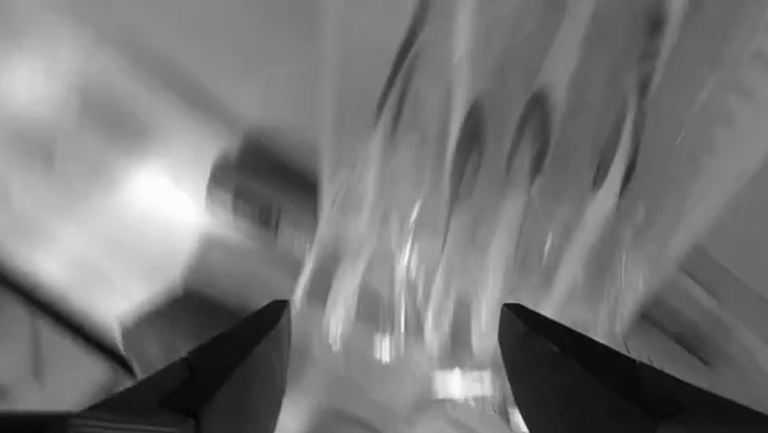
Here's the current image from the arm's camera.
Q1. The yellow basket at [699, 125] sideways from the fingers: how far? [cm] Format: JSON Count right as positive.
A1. {"right_cm": 8.9}

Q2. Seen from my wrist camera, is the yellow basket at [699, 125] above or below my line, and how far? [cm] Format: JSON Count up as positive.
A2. {"up_cm": 4.6}

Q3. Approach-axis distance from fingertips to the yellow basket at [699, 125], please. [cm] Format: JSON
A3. {"result_cm": 3.7}

